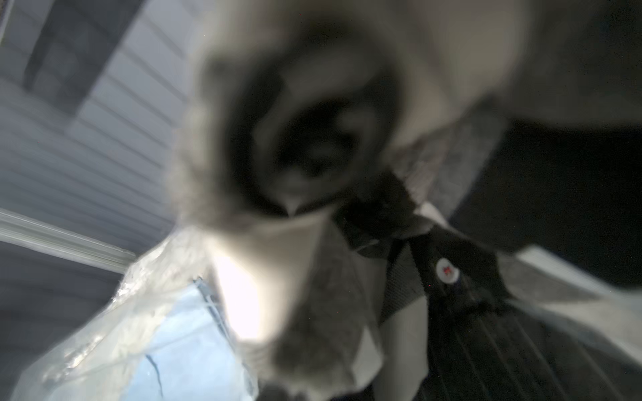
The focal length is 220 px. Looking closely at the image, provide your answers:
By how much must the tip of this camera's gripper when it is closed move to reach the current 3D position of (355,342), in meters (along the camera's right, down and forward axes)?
(0.012, -0.012, -0.032)

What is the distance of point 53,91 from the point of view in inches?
13.77

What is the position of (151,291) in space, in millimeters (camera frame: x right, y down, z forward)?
(-350, 193, 492)

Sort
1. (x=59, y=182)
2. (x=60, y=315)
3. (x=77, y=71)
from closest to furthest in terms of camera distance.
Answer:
(x=77, y=71)
(x=59, y=182)
(x=60, y=315)

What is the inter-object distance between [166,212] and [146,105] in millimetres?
285

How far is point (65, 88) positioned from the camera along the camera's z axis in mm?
347

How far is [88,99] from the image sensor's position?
36.0 centimetres

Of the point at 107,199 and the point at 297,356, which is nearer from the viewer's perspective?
the point at 297,356

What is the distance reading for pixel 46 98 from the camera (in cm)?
35.6

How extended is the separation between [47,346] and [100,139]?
19.91 inches

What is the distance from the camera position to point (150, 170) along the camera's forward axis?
0.471 m

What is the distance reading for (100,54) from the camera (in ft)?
1.041

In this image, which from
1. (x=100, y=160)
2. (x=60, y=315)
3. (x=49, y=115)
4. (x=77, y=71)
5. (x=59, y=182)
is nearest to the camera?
(x=77, y=71)

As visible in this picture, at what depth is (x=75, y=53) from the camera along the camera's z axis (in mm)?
315

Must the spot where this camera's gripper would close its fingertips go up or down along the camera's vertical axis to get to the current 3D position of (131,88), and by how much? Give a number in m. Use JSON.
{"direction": "up", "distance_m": 0.209}

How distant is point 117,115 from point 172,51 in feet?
0.525

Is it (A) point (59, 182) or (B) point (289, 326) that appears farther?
(A) point (59, 182)

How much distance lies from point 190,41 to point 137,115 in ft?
0.539

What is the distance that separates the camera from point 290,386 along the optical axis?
57 mm

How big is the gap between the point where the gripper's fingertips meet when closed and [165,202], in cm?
57.3

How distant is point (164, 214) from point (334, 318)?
63.7 centimetres

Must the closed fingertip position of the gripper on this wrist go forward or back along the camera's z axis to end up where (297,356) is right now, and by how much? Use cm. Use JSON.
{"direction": "back", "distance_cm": 3.6}

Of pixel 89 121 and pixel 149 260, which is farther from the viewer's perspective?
pixel 149 260

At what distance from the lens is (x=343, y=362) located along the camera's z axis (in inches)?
2.39

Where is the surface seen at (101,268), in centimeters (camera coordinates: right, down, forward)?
(-62.1, 19.9, 66.4)

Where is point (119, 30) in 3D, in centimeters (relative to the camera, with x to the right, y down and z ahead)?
(-25.6, -20.7, 29.8)

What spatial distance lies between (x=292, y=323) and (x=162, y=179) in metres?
0.540
